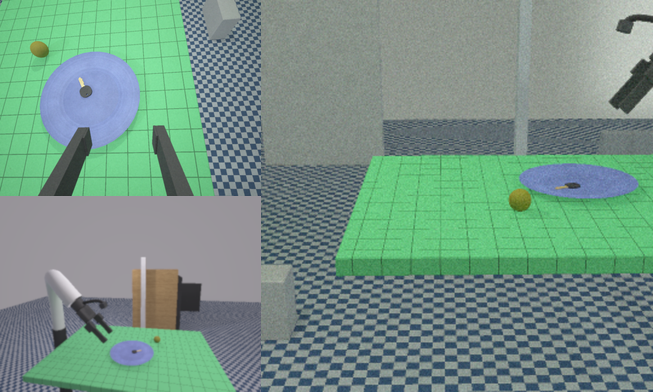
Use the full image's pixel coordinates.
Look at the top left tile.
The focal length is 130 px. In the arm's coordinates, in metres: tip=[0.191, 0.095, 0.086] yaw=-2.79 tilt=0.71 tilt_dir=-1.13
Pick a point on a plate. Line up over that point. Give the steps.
Plate: at (95, 109)
Spot straight below the gripper: (131, 136)
Gap right in the image ≈ -0.078 m
Gap up in the image ≈ 0.061 m
Image right, in the arm's axes = (cos(yaw), sin(yaw)) = (cos(-2.79), sin(-2.79)) = (-0.939, -0.344)
Image up, in the arm's axes = (-sin(yaw), cos(yaw)) = (0.344, -0.939)
Move = gap right · image right + gap up · image up = -0.078 · (-0.939, -0.344) + 0.061 · (0.344, -0.939) = (0.094, -0.030) m
New position = tip + move = (0.191, 0.095) + (0.094, -0.030) = (0.285, 0.065) m
Distance to move = √(0.094² + (-0.030)²) = 0.099 m
Lined up before the move (within 0.02 m)? 0.099 ≥ 0.02, so no
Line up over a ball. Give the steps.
Ball: at (39, 49)
Spot straight below the gripper: (131, 136)
Gap right in the image ≈ -0.216 m
Gap up in the image ≈ 0.209 m
Image right, in the arm's axes = (cos(yaw), sin(yaw)) = (cos(-2.79), sin(-2.79)) = (-0.939, -0.344)
Image up, in the arm's axes = (-sin(yaw), cos(yaw)) = (0.344, -0.939)
Move = gap right · image right + gap up · image up = -0.216 · (-0.939, -0.344) + 0.209 · (0.344, -0.939) = (0.275, -0.122) m
New position = tip + move = (0.191, 0.095) + (0.275, -0.122) = (0.466, -0.027) m
Distance to move = √(0.275² + (-0.122)²) = 0.301 m
Lined up before the move (within 0.02 m)? 0.301 ≥ 0.02, so no
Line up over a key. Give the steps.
Key: at (85, 89)
Spot straight below the gripper: (131, 136)
Gap right in the image ≈ -0.104 m
Gap up in the image ≈ 0.108 m
Image right, in the arm's axes = (cos(yaw), sin(yaw)) = (cos(-2.79), sin(-2.79)) = (-0.939, -0.344)
Image up, in the arm's axes = (-sin(yaw), cos(yaw)) = (0.344, -0.939)
Move = gap right · image right + gap up · image up = -0.104 · (-0.939, -0.344) + 0.108 · (0.344, -0.939) = (0.135, -0.066) m
New position = tip + move = (0.191, 0.095) + (0.135, -0.066) = (0.326, 0.029) m
Distance to move = √(0.135² + (-0.066)²) = 0.150 m
Lined up before the move (within 0.02 m)? 0.150 ≥ 0.02, so no
